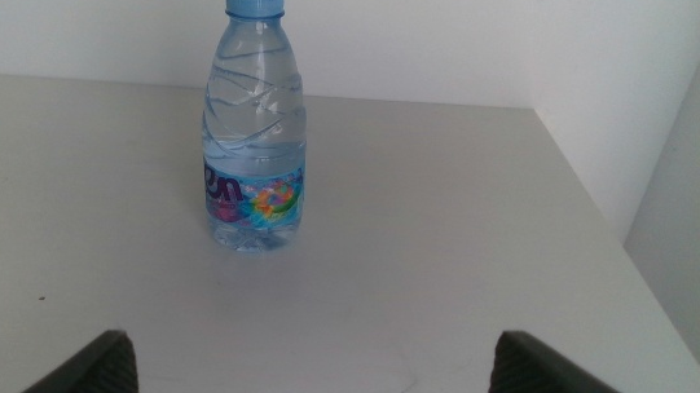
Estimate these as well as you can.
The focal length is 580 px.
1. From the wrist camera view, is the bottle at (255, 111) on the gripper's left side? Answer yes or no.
Yes.
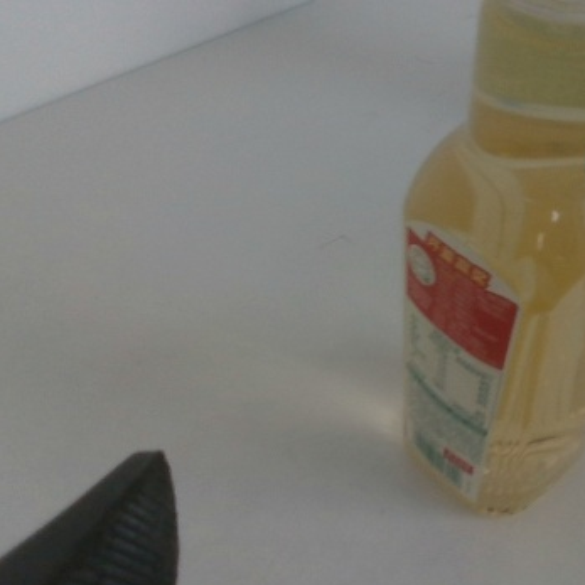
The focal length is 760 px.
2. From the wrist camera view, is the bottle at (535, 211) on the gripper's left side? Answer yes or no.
No.
